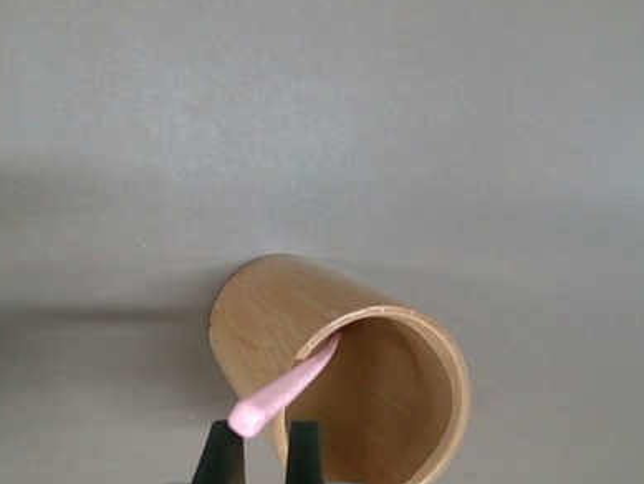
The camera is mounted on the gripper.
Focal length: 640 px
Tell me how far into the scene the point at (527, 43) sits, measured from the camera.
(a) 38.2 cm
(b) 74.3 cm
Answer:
a
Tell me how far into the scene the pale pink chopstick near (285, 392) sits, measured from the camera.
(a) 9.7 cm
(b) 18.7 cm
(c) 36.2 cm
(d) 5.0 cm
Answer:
b
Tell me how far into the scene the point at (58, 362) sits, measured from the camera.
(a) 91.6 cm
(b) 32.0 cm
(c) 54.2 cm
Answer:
b
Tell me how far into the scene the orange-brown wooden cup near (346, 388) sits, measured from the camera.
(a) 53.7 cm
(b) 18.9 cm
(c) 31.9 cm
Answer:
c
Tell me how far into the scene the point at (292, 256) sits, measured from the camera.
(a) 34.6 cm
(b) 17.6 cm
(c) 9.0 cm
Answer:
a
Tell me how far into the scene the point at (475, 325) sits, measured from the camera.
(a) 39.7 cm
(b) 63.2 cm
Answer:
a
